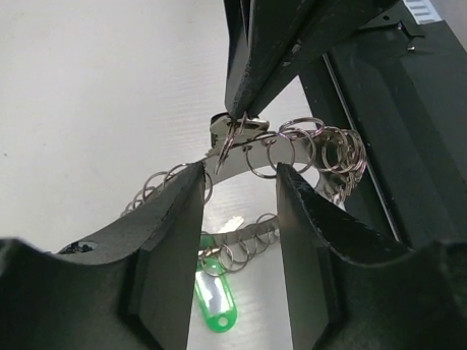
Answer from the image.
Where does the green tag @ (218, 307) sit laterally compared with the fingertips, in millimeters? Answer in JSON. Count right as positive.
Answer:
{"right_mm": -16}
